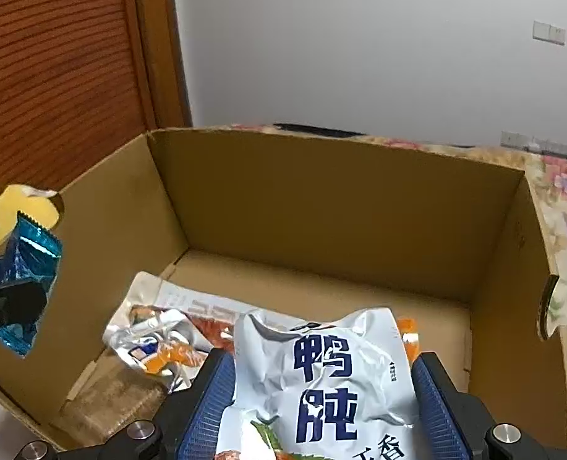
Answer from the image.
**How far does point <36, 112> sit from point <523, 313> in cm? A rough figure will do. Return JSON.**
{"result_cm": 98}

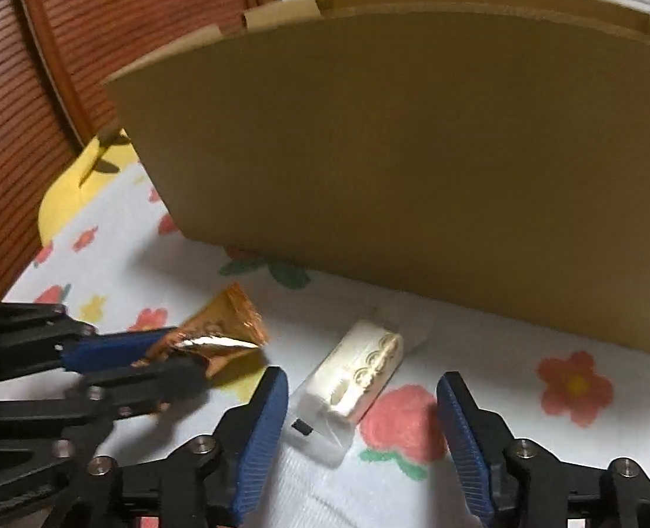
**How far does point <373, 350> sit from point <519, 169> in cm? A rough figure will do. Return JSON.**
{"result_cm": 8}

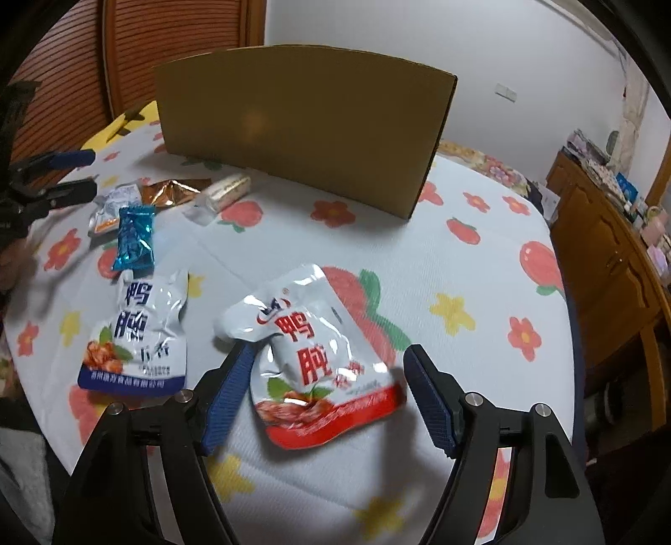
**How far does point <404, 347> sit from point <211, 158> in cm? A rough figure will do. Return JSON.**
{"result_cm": 26}

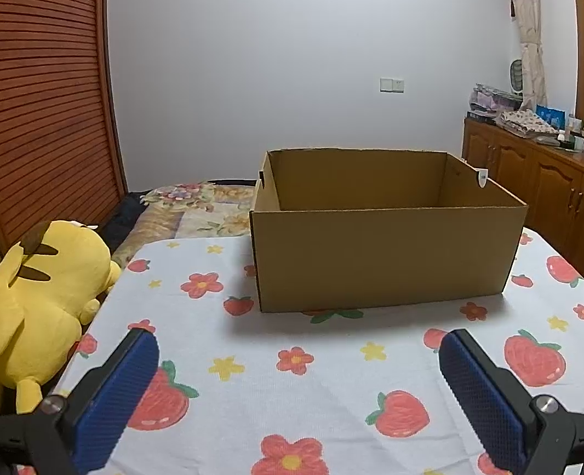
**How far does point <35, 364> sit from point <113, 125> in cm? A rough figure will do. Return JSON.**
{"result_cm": 96}

